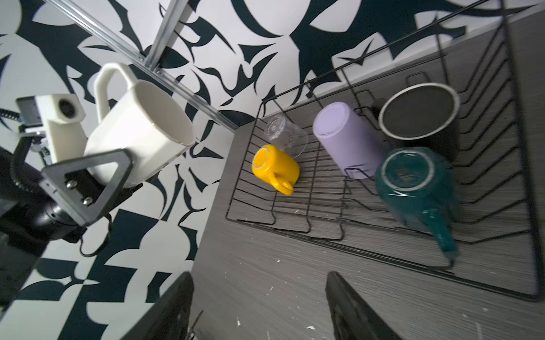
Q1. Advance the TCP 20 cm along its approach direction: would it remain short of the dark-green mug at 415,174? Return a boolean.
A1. false

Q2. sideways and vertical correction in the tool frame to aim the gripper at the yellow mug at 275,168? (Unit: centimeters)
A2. The alignment correction needed for the yellow mug at 275,168 in the tool frame is 2.6 cm to the right and 9.5 cm down.

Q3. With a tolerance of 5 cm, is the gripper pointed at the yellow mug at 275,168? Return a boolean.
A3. false

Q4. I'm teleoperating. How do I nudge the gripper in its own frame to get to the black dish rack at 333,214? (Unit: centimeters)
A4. The gripper should go 14.6 cm to the right, 16.4 cm down and 25.7 cm forward.

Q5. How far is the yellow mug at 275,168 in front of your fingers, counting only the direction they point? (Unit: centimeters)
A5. 32.0 cm along the approach axis.

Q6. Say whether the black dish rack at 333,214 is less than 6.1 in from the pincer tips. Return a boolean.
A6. false

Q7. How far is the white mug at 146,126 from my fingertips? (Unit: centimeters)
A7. 17.7 cm, roughly.

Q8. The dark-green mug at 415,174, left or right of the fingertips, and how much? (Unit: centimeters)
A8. Approximately 16.1 cm to the right.

